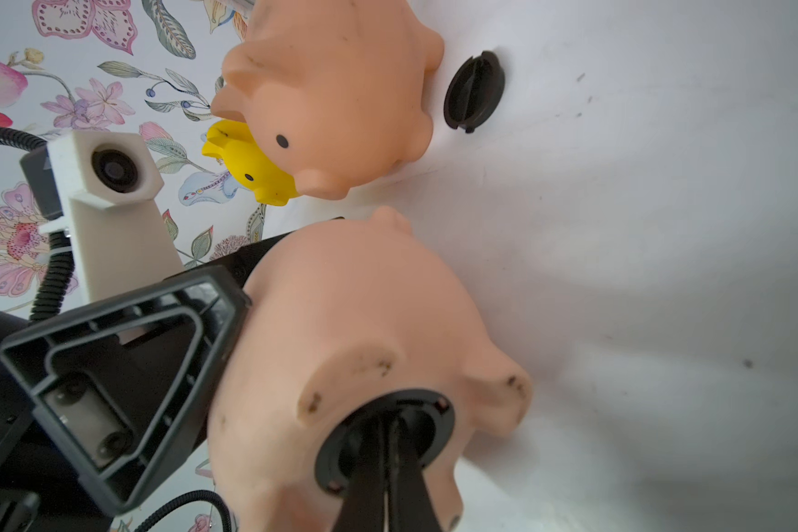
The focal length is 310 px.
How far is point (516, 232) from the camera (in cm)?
12.8
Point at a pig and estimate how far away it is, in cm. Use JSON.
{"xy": [350, 275], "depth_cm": 8.7}
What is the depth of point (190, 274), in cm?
7.4
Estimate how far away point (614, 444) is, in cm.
9.2
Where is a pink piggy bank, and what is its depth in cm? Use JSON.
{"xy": [325, 71], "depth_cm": 13.6}
